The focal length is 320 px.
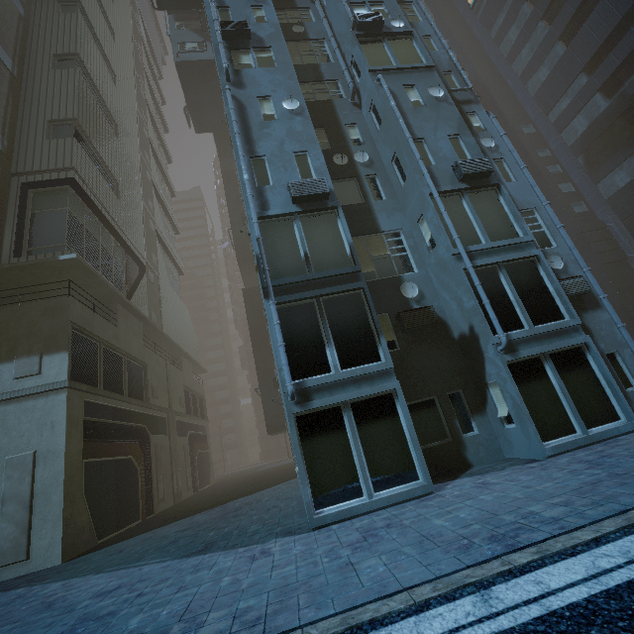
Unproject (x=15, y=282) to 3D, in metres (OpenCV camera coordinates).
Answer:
(-14.22, -1.61, 14.95)

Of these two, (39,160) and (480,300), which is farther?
(39,160)

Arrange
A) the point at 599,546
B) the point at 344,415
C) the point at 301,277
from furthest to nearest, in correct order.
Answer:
1. the point at 301,277
2. the point at 344,415
3. the point at 599,546

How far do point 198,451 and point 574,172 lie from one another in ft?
132

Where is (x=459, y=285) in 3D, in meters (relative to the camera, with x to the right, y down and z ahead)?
(4.45, -0.98, 9.93)

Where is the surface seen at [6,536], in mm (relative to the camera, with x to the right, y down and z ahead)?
(-10562, 7463, 10781)

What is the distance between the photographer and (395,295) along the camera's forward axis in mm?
11055

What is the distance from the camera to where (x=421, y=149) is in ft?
39.1

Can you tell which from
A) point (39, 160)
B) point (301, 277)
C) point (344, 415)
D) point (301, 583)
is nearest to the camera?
point (301, 583)

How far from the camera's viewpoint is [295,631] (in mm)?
3482

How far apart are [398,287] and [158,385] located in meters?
19.0

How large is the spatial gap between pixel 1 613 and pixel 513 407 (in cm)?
1289

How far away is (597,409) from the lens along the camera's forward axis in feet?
28.6

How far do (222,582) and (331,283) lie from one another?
705 centimetres

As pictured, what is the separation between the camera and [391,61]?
45.2ft

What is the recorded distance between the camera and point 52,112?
18219mm

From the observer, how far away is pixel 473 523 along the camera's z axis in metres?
5.10

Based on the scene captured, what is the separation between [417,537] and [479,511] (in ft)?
4.27

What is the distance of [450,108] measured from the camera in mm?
12703

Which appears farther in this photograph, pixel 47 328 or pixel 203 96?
pixel 203 96

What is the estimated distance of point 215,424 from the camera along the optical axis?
2552 inches

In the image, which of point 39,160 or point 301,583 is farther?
point 39,160

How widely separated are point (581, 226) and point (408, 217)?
2080 centimetres
